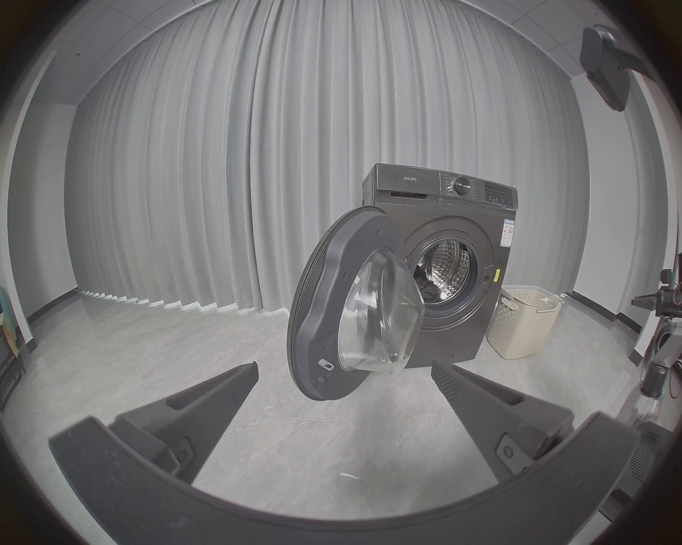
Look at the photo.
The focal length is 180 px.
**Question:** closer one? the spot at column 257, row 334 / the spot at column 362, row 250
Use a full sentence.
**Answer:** When the spot at column 257, row 334 and the spot at column 362, row 250 are compared by distance to the camera, the closer is the spot at column 362, row 250.

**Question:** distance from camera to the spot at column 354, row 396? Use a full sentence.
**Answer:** The distance from the camera to the spot at column 354, row 396 is 25.8 inches.

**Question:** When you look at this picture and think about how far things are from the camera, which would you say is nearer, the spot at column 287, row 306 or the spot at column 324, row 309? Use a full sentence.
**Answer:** Of the spot at column 287, row 306 and the spot at column 324, row 309, nearest the camera position is the spot at column 324, row 309.

